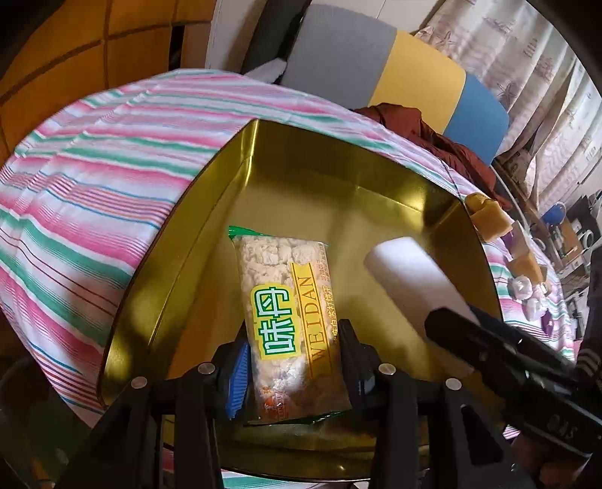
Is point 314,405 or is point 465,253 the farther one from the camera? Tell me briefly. Point 465,253 is further.
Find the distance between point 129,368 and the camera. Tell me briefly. About 90 millimetres from the camera.
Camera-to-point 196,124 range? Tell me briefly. Close to 258 millimetres.
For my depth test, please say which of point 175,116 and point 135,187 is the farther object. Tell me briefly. Point 175,116.
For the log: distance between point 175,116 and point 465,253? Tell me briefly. My estimate is 430 millimetres.
